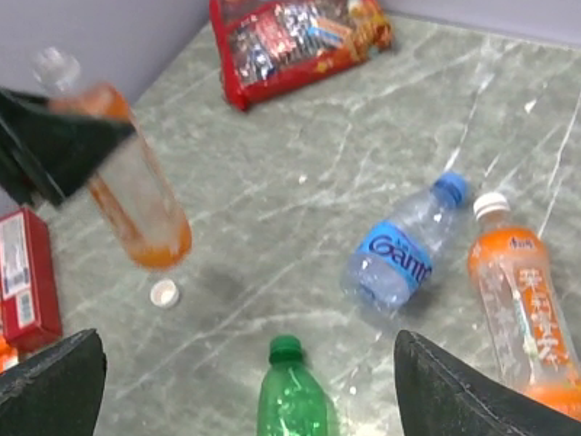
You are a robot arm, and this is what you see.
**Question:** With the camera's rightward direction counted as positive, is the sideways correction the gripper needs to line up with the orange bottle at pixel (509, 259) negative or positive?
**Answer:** positive

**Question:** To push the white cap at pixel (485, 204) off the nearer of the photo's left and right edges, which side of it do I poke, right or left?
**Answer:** left

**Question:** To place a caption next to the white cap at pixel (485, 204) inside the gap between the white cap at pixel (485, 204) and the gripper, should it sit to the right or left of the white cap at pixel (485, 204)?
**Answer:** left

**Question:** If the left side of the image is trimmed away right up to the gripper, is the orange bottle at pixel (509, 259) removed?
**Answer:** no

